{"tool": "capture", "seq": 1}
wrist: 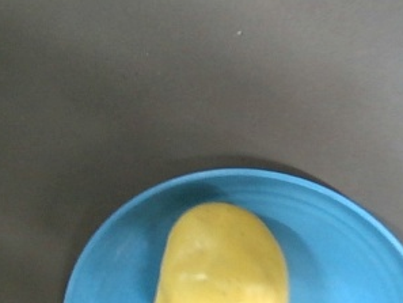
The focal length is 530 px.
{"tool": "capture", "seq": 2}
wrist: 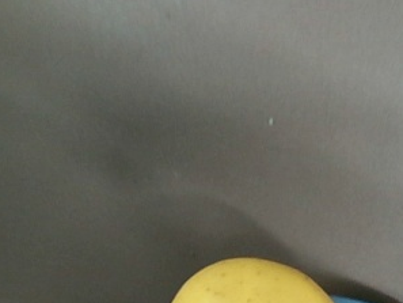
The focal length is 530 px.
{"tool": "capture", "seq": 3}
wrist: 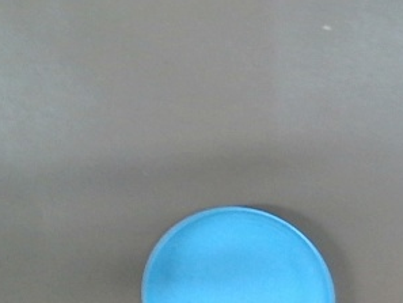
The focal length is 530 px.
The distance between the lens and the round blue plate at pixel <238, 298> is fifty-four centimetres.
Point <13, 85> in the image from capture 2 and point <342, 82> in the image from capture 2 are fourteen centimetres apart.
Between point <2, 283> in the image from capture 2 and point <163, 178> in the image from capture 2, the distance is nine centimetres.
